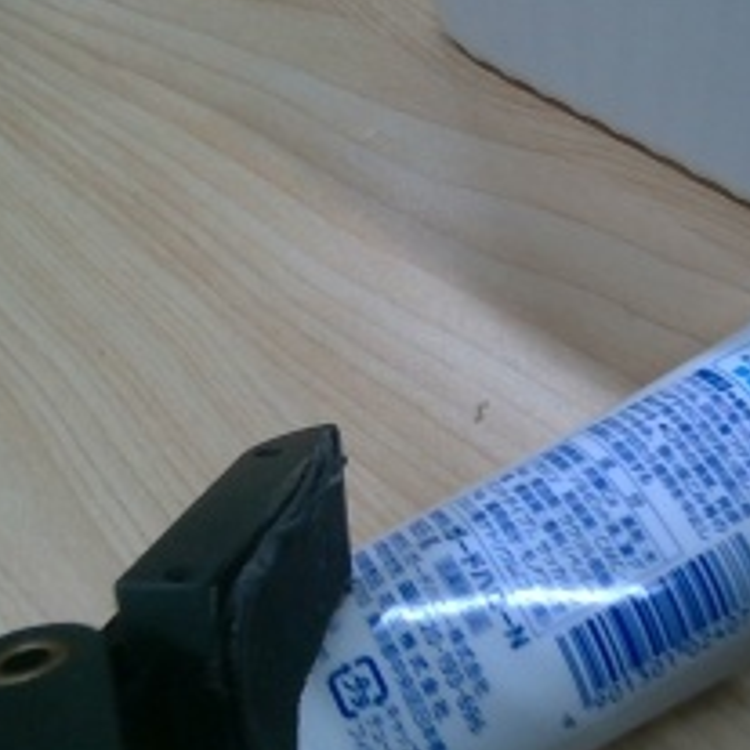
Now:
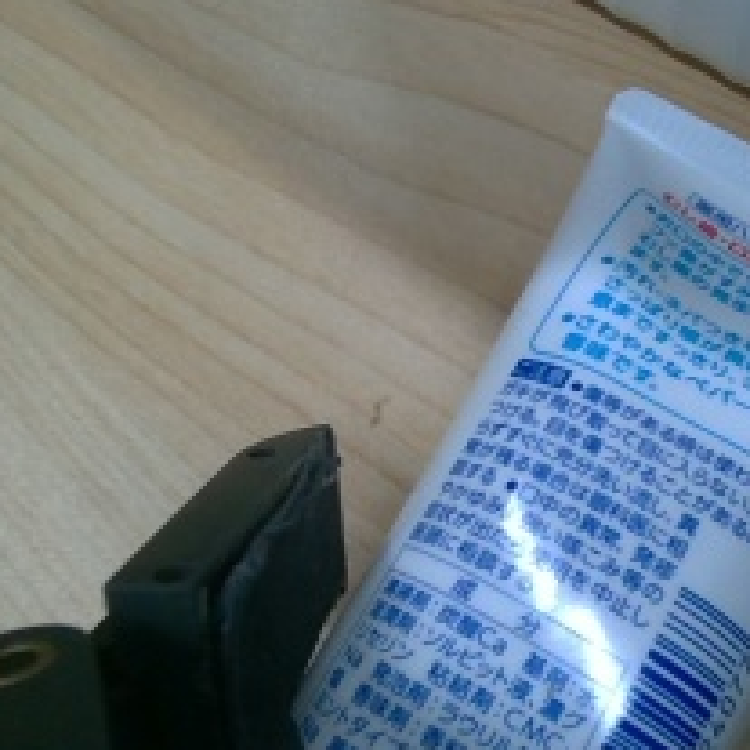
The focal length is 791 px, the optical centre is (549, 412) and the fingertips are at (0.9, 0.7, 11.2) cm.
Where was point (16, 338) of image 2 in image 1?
[216, 356]
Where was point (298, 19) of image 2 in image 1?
[425, 150]
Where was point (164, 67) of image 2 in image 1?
[329, 179]
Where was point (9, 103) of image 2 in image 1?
[217, 201]
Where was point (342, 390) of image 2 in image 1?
[453, 397]
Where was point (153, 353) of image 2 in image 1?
[316, 369]
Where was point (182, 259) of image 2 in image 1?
[339, 306]
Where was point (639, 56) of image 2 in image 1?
[670, 180]
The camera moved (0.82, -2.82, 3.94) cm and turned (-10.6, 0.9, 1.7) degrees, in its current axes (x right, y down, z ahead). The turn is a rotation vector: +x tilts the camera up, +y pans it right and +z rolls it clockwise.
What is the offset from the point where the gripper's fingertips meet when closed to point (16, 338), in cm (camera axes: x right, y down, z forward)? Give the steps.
In image 1: (216, 356)
Lens distortion: small
Without the rotation = (216, 356) rotated by (10.6, -0.9, -1.7) degrees = (187, 215)
Disparity in x = 187 - 16 = 171 px
Pixels from centre = 187 - 549 = -362 px
Depth = (focal length * move right - pixels from centre * move ahead) / disparity = (791 * 0.82 - (-362) * 3.94) / 171 = (648.62 - (-1426.28)) / 171 = 2074.9 / 171 = 12.1 cm
Right of the camera = (x - centre x) * depth / focal length = (16 - 549) * 12.1 / 791 = -8.2 cm
Down from the camera = (y - centre y) * depth / focal length = (338 - 412) * 12.1 / 791 = -1.1 cm
Offset = (right, down, depth) - fingertips = (-8.2, -1.1, 12.1) - (0.9, 0.7, 11.2) = (-9.1, -1.8, 0.9) cm
Between the fingers? no
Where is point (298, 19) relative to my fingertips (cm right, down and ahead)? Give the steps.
In image 1: (425, 150)
Lens distortion: small
Without the rotation = (425, 150) rotated by (10.6, -0.9, -1.7) degrees = (390, -22)
Disparity in x = 390 - 298 = 92 px
Pixels from centre = 390 - 549 = -159 px
Depth = (focal length * move right - pixels from centre * move ahead) / disparity = (791 * 0.82 - (-159) * 3.94) / 92 = (648.62 - (-626.46)) / 92 = 1275.08 / 92 = 13.9 cm
Right of the camera = (x - centre x) * depth / focal length = (298 - 549) * 13.9 / 791 = -4.4 cm
Down from the camera = (y - centre y) * depth / focal length = (19 - 412) * 13.9 / 791 = -6.9 cm
Offset = (right, down, depth) - fingertips = (-4.4, -6.9, 13.9) - (0.9, 0.7, 11.2) = (-5.3, -7.6, 2.7) cm
Between the fingers? no
